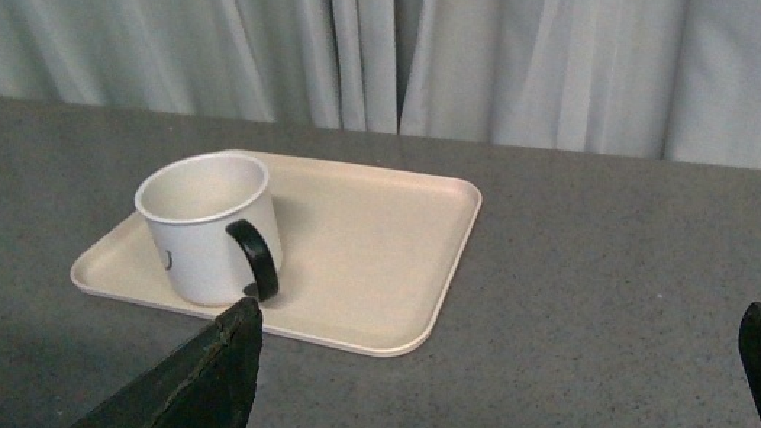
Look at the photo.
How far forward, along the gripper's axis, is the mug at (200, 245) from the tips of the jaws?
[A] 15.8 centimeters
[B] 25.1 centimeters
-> [B]
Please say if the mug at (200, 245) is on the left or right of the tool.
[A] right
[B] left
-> [B]
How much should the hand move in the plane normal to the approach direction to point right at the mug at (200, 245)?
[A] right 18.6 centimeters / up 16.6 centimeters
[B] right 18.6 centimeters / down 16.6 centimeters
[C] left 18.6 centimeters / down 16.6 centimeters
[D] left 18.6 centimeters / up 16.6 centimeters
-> [C]
